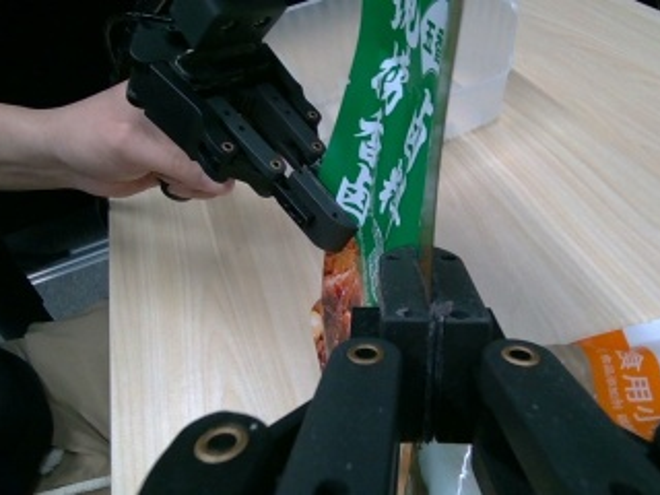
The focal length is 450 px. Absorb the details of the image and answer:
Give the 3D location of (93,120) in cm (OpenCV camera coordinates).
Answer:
(-13.0, -7.0, 26.0)

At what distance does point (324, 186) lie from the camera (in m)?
0.213

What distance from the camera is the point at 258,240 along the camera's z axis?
1.145ft

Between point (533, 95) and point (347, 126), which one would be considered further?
point (533, 95)

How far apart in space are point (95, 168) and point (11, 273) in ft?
1.243

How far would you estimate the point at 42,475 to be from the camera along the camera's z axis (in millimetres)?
372

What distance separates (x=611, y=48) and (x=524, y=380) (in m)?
0.501

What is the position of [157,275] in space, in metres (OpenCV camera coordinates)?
(-0.127, 0.021, 0.347)

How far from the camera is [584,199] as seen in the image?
30.9 centimetres

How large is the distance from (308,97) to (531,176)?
0.230m

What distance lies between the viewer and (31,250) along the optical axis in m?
1.329

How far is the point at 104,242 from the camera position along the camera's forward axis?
54.71 inches

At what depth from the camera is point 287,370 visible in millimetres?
272

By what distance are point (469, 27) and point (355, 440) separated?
0.428 m

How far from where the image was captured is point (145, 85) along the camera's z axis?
21.3cm

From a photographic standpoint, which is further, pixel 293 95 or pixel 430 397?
pixel 293 95

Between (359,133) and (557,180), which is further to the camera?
(557,180)

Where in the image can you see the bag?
(397,114)
